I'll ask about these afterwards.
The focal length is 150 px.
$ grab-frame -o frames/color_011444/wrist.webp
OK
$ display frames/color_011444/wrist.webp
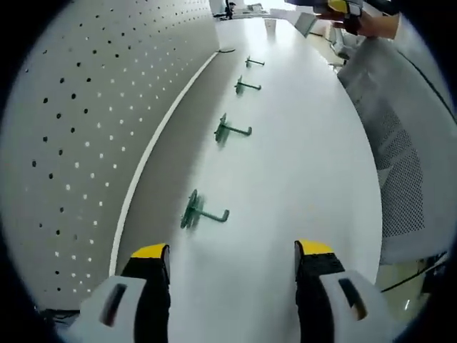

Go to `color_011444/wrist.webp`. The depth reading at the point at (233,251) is 14 cm.
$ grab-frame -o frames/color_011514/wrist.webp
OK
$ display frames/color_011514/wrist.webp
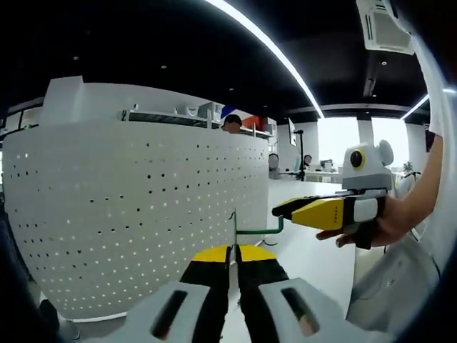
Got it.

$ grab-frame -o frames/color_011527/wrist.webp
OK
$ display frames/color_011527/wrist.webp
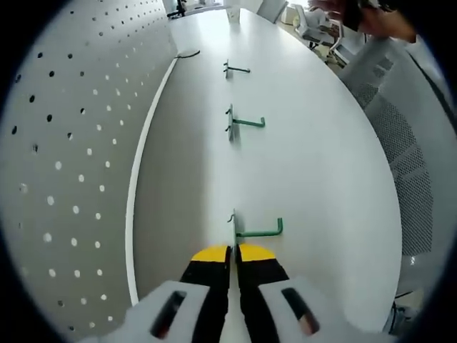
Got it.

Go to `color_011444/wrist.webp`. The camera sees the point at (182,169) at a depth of 19 cm.
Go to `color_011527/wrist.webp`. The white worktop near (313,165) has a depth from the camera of 14 cm.
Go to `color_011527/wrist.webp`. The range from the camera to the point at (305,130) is 16 cm.
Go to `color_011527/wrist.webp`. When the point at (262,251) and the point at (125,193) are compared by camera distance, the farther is the point at (125,193).
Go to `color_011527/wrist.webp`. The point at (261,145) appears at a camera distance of 16 cm.
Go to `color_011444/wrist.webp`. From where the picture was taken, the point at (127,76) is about 13 cm away.
